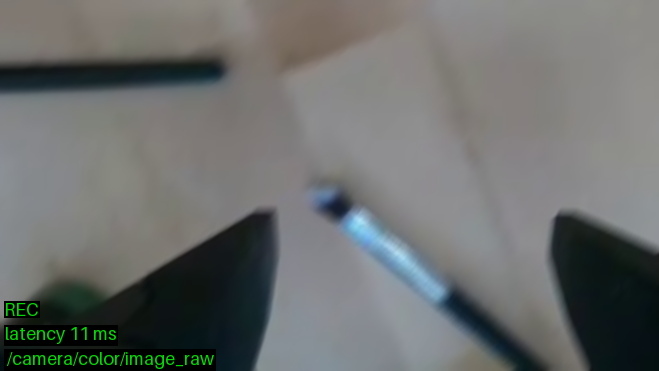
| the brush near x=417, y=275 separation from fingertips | 2.8 in |
